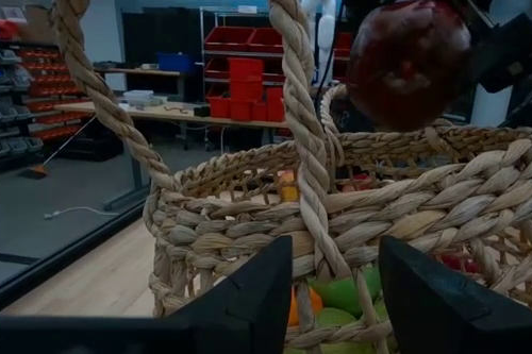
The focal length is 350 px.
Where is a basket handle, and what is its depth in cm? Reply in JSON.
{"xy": [287, 16], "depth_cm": 12.8}
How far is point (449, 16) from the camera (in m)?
0.250
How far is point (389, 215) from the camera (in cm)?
13.9
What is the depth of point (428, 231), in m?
0.137
